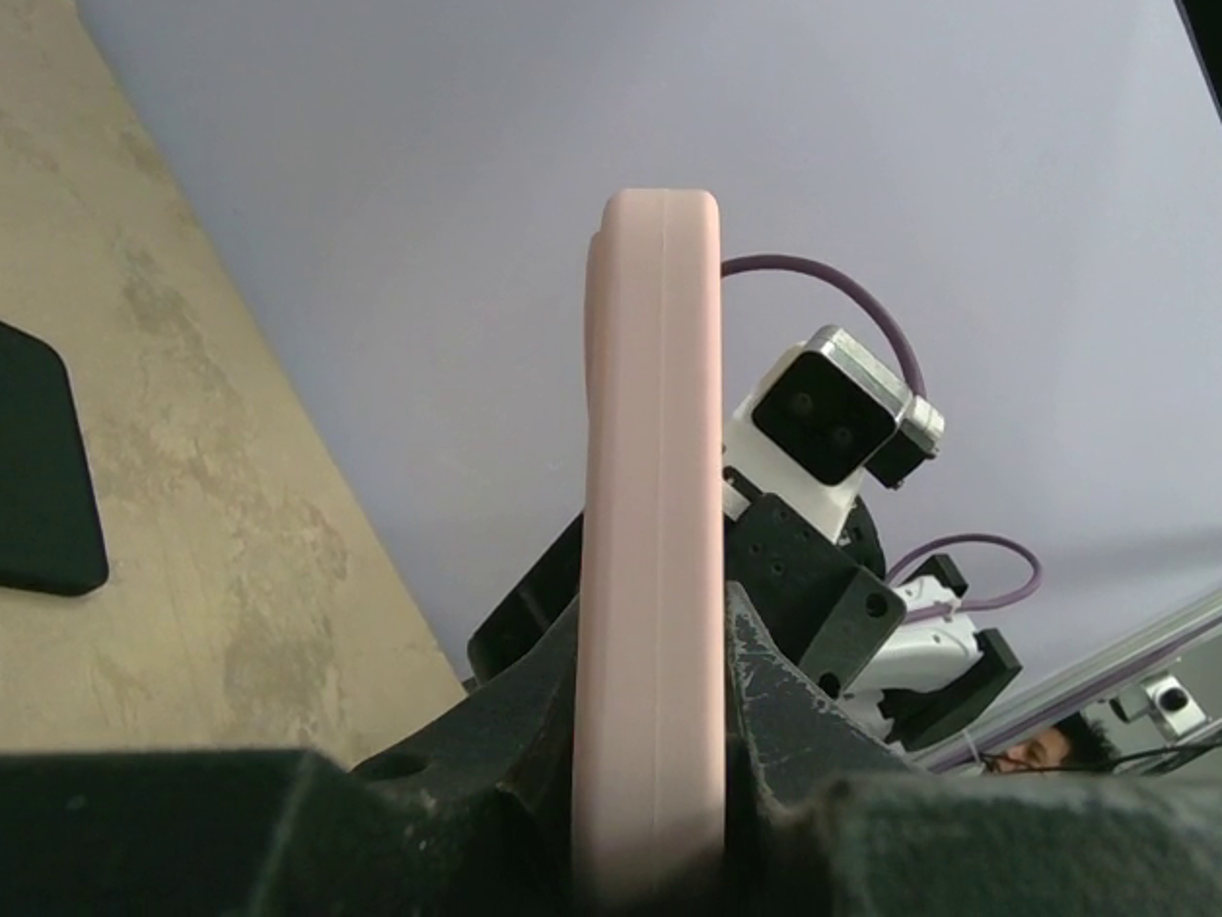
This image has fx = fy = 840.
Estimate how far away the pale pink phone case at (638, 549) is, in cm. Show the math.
Real span ≈ 1.2 cm
Edge pixels: (584, 549), (720, 549)
Span in pixels = 720 - 584 = 136 px
Distance = focal length × real span / span in pixels = 840 × 1.2 / 136 = 7.4 cm
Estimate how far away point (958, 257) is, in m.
0.822
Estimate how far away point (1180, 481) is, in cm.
86.8
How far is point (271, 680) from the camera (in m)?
0.520
